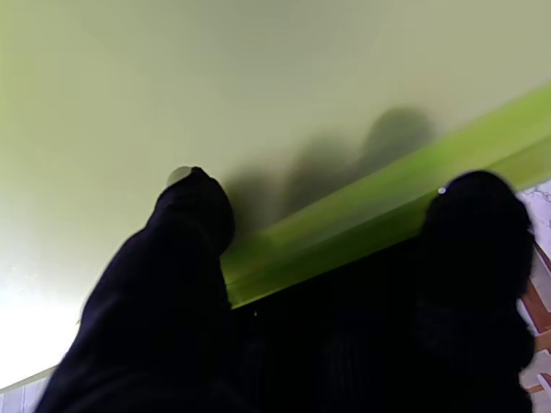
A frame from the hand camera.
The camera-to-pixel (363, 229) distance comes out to 97 mm.
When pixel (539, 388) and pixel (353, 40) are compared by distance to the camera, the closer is pixel (353, 40).
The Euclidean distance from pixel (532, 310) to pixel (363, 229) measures 538 mm.
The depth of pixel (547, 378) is 484 mm.
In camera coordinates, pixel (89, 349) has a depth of 60 mm.
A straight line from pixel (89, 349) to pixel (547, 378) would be 584 mm long.
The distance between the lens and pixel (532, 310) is 518 mm.
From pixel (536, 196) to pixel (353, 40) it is 399 mm.
